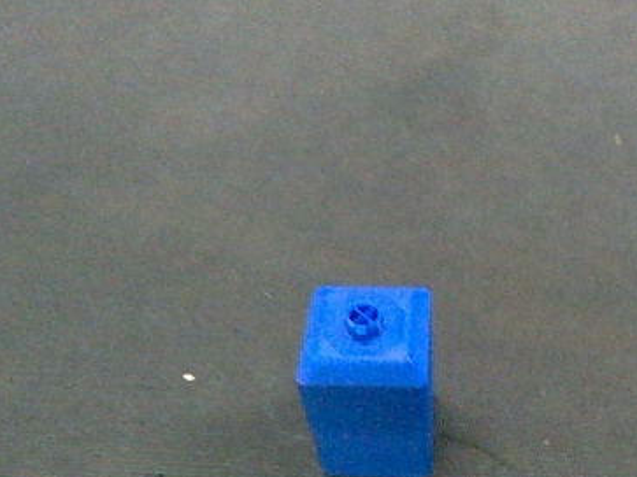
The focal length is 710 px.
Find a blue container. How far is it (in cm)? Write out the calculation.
Location: (364, 372)
Edge pixels: (297, 383), (432, 383)
Span in the image = 432 − 297 = 135 px
Physical span ≈ 4.7 cm
Distance from the camera = focal length × physical span ÷ span in the image = 710 × 4.7 ÷ 135 = 24.7 cm
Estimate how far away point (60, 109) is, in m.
0.499
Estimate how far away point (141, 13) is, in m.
0.598
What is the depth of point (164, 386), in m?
0.332
